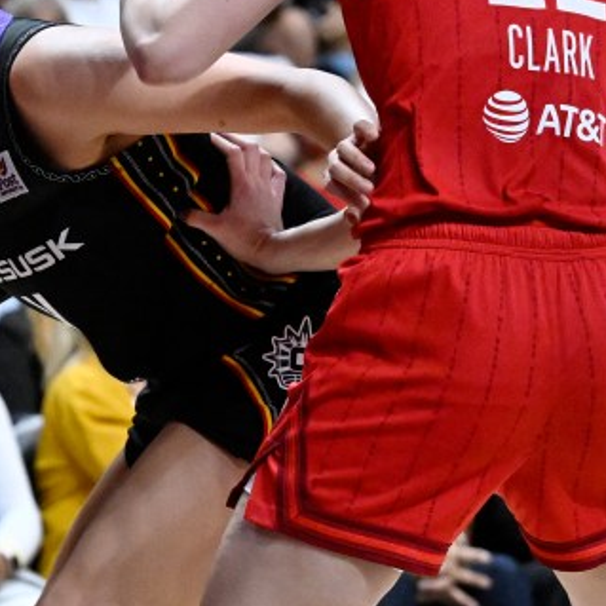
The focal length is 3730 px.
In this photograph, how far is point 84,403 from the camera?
10.8m

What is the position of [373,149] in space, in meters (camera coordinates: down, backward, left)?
(-0.23, -5.64, -0.11)

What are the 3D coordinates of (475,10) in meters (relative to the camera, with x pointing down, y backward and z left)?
(-0.43, -5.47, -0.25)

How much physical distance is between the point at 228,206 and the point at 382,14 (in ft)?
4.15

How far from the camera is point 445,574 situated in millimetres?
10716

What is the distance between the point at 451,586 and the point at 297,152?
3011mm

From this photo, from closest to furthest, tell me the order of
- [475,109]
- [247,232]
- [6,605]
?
[475,109], [247,232], [6,605]

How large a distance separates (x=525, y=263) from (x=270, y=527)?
0.53 metres

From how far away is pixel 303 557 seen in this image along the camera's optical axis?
5420 mm

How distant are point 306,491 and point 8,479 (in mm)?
5508

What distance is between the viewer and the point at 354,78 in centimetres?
1511

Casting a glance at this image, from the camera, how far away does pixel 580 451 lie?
18.4 feet

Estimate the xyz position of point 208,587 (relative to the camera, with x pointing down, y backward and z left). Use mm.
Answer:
(424, -5561, 141)

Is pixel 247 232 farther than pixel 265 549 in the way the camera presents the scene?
Yes

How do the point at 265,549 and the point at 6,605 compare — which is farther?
the point at 6,605

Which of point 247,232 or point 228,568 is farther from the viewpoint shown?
point 247,232

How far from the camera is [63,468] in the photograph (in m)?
11.0

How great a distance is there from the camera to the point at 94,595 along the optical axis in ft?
21.9

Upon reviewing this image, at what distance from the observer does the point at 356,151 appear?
18.4 feet

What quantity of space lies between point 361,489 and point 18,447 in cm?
577

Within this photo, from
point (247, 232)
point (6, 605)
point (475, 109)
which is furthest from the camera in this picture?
point (6, 605)

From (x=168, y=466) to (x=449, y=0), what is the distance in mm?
1541

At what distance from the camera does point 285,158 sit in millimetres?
13055
